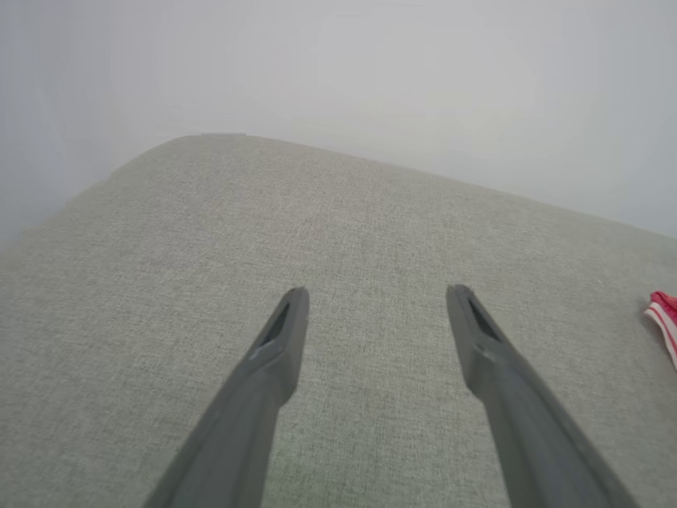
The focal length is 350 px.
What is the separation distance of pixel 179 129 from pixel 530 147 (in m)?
0.582

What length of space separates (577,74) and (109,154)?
2.594 feet

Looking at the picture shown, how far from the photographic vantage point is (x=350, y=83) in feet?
1.686

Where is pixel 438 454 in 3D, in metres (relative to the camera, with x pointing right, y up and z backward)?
(0.048, -0.096, -0.164)

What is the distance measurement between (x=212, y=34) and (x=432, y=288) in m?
0.500

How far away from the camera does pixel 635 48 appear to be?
0.416 m

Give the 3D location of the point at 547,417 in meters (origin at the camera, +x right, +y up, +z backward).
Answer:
(0.038, -0.030, -0.060)

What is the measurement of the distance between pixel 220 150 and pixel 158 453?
1.064 feet

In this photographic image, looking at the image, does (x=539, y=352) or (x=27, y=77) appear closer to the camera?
(x=539, y=352)

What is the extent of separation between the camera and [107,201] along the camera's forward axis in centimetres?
30.7

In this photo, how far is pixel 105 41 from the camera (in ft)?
1.770

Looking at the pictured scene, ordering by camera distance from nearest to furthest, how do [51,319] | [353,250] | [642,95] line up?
[51,319] < [353,250] < [642,95]

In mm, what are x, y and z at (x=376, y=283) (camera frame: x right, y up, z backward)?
(26, -20, -241)

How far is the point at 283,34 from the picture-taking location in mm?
490

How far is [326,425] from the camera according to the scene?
0.170 m

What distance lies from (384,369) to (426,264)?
9.7 cm

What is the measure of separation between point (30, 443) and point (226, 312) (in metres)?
0.098

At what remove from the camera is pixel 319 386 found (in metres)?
0.183

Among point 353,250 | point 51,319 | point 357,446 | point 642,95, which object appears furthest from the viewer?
point 642,95

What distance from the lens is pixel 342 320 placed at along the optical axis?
214 mm

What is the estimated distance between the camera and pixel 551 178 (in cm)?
54.6

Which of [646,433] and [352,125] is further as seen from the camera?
[352,125]

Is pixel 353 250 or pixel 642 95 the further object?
pixel 642 95
